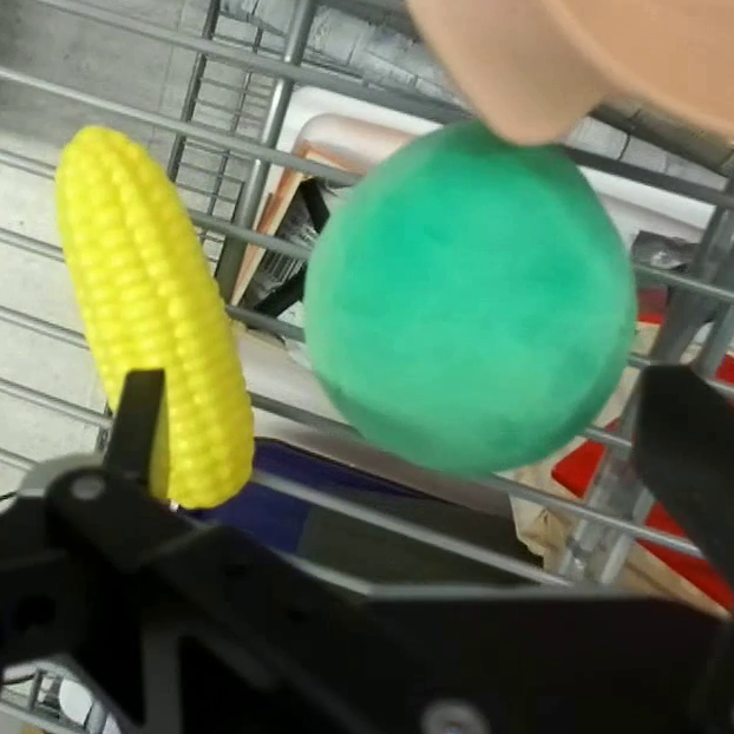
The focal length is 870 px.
Which way across the photo must the yellow corn cob be dragged so that it reaches the green ball? Answer right or left. right
Is the green ball too wide to fit in the gripper, which opens to 0.04 m? Answer yes or no. yes
Hey, can you tell me if the yellow corn cob is narrower than 0.02 m? Answer yes or no. no
